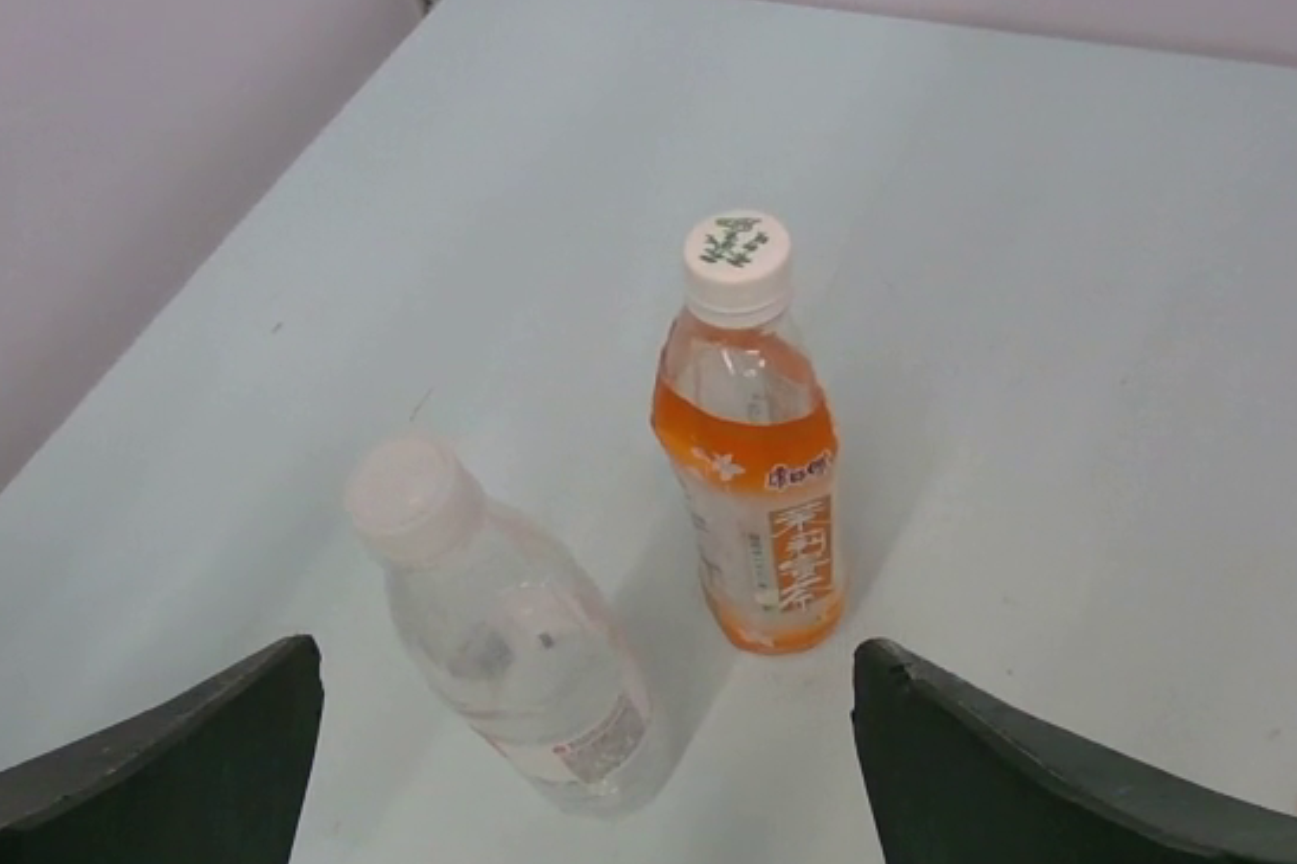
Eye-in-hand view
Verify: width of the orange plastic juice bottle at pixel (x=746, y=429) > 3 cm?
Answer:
Yes
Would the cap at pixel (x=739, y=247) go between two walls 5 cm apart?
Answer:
Yes
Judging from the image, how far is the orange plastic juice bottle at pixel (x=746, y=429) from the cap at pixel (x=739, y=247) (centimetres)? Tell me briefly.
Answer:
Approximately 5.3 cm.
